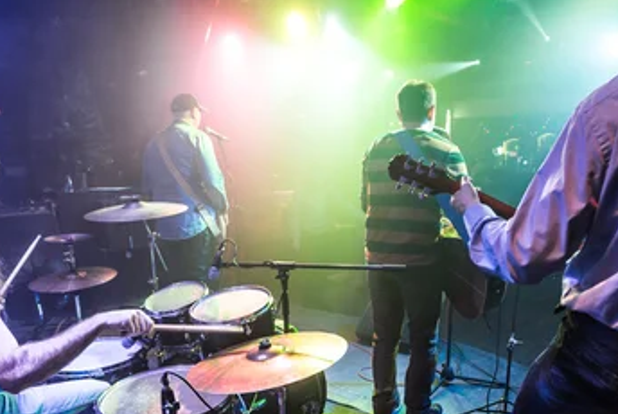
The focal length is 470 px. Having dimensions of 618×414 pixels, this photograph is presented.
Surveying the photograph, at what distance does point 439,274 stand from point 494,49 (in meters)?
10.1

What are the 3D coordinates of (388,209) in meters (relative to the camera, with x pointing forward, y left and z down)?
(3.25, -0.56, 0.03)

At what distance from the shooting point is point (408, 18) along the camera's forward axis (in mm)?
10887

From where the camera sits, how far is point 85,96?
314 inches

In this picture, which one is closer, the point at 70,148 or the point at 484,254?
the point at 484,254

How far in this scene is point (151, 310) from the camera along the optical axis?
9.99 ft

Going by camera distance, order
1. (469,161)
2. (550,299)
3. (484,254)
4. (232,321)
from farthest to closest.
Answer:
(469,161)
(550,299)
(232,321)
(484,254)

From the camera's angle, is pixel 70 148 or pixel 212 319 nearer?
pixel 212 319

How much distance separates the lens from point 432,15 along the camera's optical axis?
35.0ft

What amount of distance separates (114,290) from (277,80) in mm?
5848

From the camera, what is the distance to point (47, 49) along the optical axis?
25.2 ft

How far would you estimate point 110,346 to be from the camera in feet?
9.90

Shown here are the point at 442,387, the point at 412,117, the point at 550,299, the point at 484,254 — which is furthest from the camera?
the point at 550,299

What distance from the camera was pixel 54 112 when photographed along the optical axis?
7673 mm

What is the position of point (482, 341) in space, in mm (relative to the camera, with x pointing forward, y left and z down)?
(5098, -1986, 1537)

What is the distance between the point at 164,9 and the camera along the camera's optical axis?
861 cm

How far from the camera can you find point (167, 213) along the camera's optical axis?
13.3ft

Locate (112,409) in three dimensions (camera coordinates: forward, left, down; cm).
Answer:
(218, 92, 96)

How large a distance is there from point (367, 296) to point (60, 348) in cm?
526

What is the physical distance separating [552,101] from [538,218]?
479 inches

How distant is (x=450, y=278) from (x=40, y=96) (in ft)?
22.6

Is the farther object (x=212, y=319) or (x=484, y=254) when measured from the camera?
(x=212, y=319)

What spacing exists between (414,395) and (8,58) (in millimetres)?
7390
